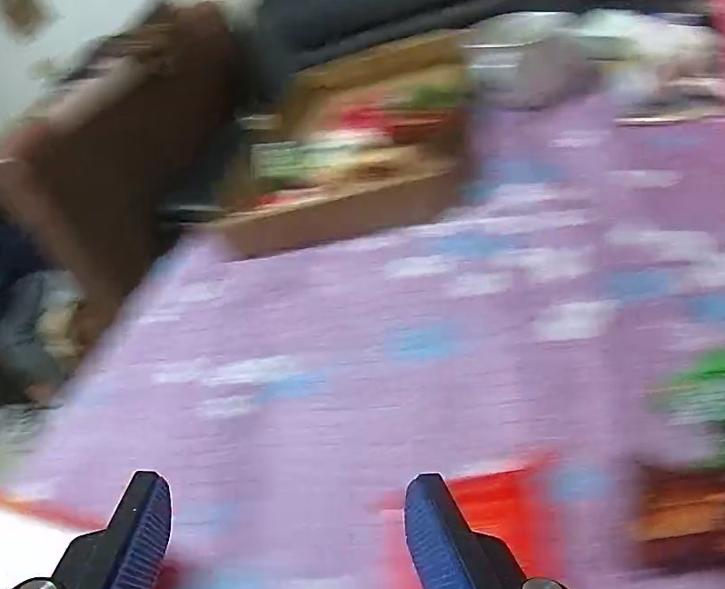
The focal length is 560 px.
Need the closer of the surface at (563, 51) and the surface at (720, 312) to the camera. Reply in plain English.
Pretty sure it's the surface at (720, 312).
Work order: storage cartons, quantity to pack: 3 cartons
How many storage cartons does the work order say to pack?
3 cartons
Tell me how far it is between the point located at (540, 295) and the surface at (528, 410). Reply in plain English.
The distance is about 6.9 cm.
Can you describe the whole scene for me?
A blurry view looks across a surface covered in a purple cloth with white and blue patches. An open cardboard box of colourful items sits towards the back, with a see-through item and some pale things to its right. Two gripper fingers show at the bottom, near a red object, and there is something green and brown at the right edge.
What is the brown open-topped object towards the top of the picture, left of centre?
A cardboard box with colourful items inside
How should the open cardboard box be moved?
Keep it level and support it from underneath so that nothing spills out.
